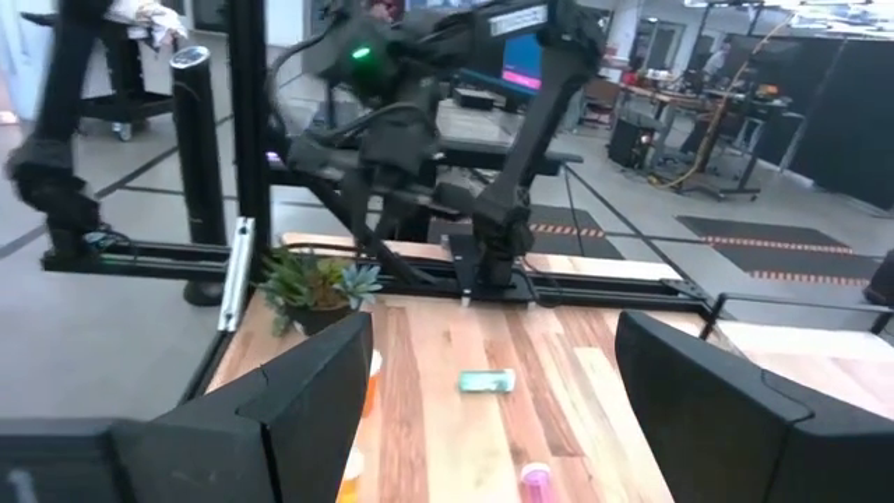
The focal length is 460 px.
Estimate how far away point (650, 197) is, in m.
4.254
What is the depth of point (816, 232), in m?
4.005
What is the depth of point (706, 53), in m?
4.461
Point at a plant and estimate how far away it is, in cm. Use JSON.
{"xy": [312, 281], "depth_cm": 53.0}
